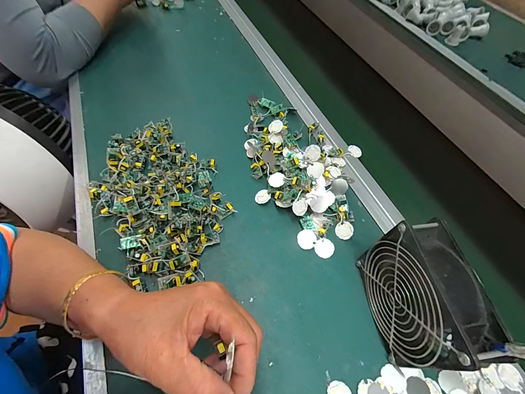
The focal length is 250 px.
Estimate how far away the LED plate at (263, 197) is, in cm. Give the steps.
Edges: (254, 197), (270, 197)
Real span ≈ 2.4 cm
Span in the image = 270 - 254 = 16 px
Depth = focal length * real span / span in the image = 250 * 2.4 / 16 = 37.5 cm
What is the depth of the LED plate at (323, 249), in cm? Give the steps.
Edges: (314, 248), (335, 248)
Real span ≈ 2.8 cm
Span in the image = 335 - 314 = 21 px
Depth = focal length * real span / span in the image = 250 * 2.8 / 21 = 33.3 cm
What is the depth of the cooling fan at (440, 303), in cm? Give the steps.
Edges: (391, 228), (484, 367)
Real span ≈ 16.9 cm
Span in the image = sqrt((484 - 391)^2 + (367 - 228)^2) = 167 px
Depth = focal length * real span / span in the image = 250 * 16.9 / 167 = 25.3 cm
